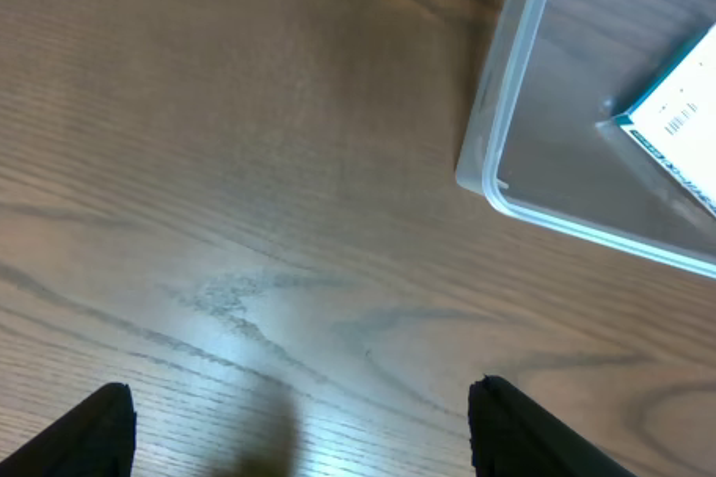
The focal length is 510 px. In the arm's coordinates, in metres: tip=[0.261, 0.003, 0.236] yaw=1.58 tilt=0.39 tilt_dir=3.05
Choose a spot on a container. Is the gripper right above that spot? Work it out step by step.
Container: pixel (613, 0)
Where the gripper would land: (306, 246)
Gap right in the image ≈ 0.200 m
Gap up in the image ≈ 0.163 m
Image right, in the arm's axes = (cos(yaw), sin(yaw)) = (cos(1.58), sin(1.58)) = (-0.009, 1.000)
Image up, in the arm's axes = (-sin(yaw), cos(yaw)) = (-1.000, -0.009)
Move = gap right · image right + gap up · image up = 0.200 · (-0.009, 1.000) + 0.163 · (-1.000, -0.009) = (-0.165, 0.199) m
Goal = tip + move = (0.261, 0.003) + (-0.165, 0.199) = (0.096, 0.202) m
Length of the move = √((-0.165)² + 0.199²) = 0.259 m
Lined up (within 0.02 m)? 0.259 ≥ 0.02, so no
